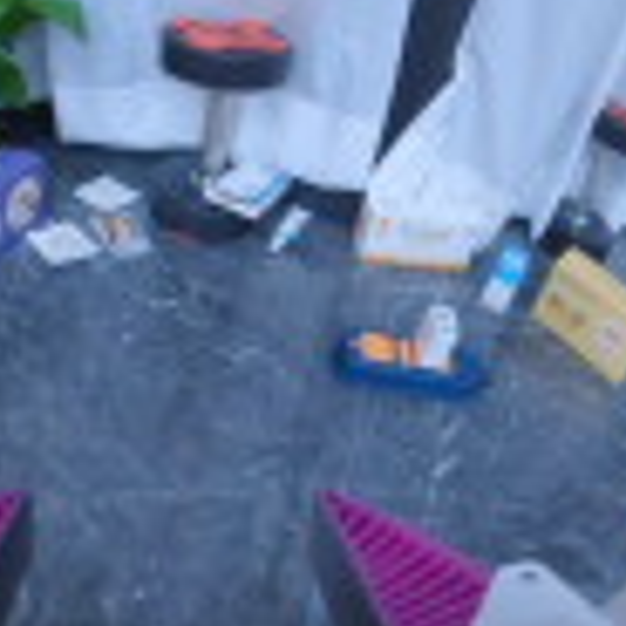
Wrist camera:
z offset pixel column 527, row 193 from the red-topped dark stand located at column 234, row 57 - 35.2 centimetres
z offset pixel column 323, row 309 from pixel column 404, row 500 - 18.5 centimetres
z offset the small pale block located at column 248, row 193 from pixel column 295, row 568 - 28.4 centimetres
